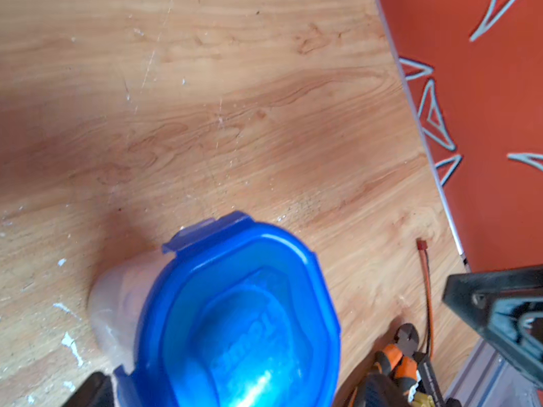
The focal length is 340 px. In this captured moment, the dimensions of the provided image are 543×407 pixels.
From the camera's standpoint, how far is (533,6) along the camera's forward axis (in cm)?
44.3

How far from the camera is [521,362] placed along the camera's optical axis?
0.18 metres

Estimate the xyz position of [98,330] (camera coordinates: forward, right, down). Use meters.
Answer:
(0.209, -0.109, 0.074)

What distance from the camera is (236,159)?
30.3 cm

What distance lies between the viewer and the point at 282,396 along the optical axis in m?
0.13

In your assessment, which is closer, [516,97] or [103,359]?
[103,359]

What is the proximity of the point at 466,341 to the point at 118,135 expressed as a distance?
499mm

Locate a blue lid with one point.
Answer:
[241, 345]

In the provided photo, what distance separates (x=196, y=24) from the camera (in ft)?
0.97

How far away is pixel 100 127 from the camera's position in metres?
0.23

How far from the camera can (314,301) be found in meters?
0.14

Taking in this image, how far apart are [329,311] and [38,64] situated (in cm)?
23.2

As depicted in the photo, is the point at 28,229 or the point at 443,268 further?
the point at 443,268

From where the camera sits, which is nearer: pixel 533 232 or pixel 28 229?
pixel 28 229

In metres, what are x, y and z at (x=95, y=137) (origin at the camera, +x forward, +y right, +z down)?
(0.232, -0.125, -0.044)

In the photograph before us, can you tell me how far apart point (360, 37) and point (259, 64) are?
181 mm

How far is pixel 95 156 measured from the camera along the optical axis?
23.1 cm

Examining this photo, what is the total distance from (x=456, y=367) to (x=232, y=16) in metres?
0.48
